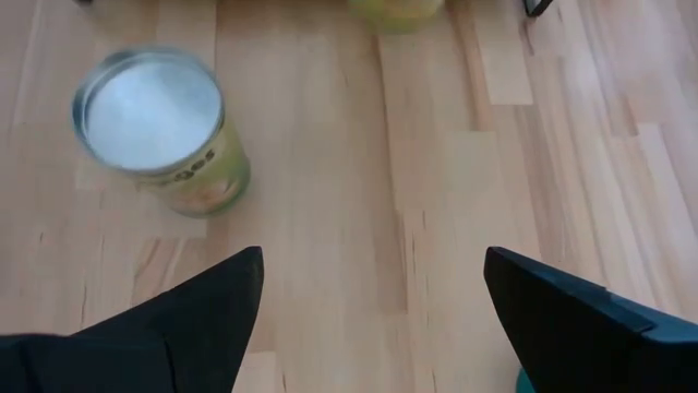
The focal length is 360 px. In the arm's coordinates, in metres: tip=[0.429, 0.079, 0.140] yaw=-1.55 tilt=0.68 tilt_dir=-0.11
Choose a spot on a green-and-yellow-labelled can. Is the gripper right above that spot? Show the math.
Green-and-yellow-labelled can: pixel (152, 120)
Where the gripper would land: (341, 289)
Offset right in the image ≈ -0.097 m
Offset up in the image ≈ 0.069 m
Image right, in the arm's axes = (cos(yaw), sin(yaw)) = (cos(-1.55), sin(-1.55)) = (0.021, -1.000)
Image up, in the arm's axes = (-sin(yaw), cos(yaw)) = (1.000, 0.021)
Move = offset right × image right + offset up × image up = -0.097 × (0.021, -1.000) + 0.069 × (1.000, 0.021) = (0.067, 0.098) m
New position = tip + move = (0.429, 0.079) + (0.067, 0.098) = (0.496, 0.177) m
Length of the move = √(0.067² + 0.098²) = 0.119 m
Lined up (within 0.02 m)? 0.119 ≥ 0.02, so no
